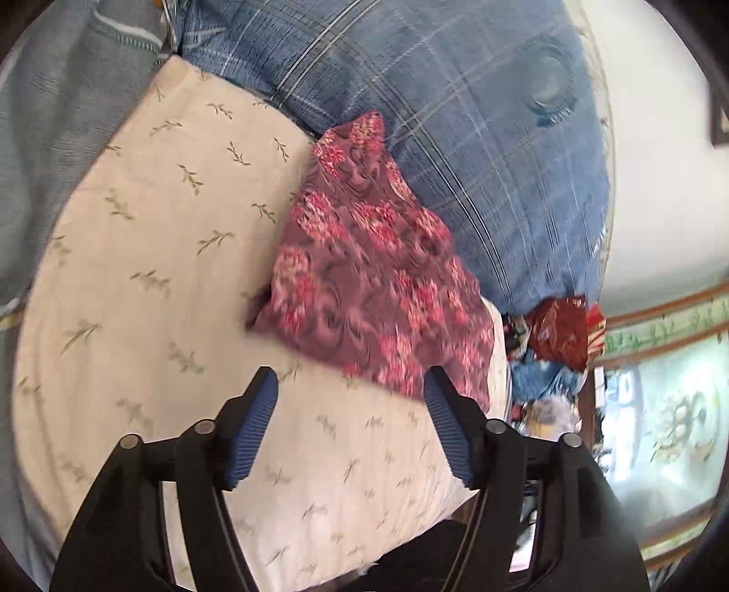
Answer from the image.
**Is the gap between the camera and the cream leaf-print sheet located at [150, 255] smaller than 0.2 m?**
Yes.

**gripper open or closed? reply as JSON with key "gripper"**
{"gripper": "open"}

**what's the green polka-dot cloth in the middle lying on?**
The cloth in the middle isn't green polka-dot, it's dark maroon with pink-red flowers, and it's lying on a cream leaf-print fabric.

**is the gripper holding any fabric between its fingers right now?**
No, there's nothing between the fingers.

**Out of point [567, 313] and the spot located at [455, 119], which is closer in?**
The spot located at [455, 119].

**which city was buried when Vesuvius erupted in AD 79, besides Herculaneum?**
Pompeii was buried in that eruption too.

